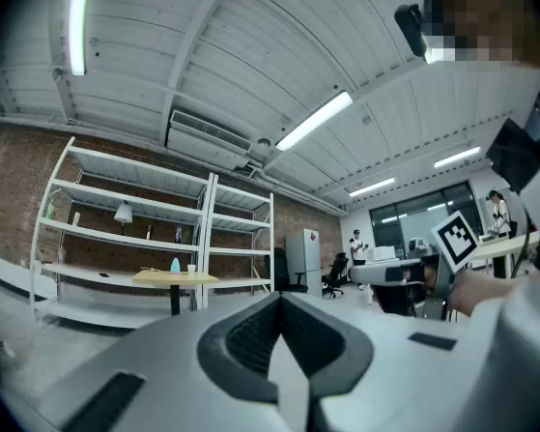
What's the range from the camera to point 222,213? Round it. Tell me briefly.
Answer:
The depth at point 222,213 is 255 cm.
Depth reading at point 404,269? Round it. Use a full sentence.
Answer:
From where the picture was taken, point 404,269 is about 14 cm away.
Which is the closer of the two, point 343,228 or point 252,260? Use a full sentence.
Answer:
When point 343,228 and point 252,260 are compared by distance to the camera, the closer is point 252,260.
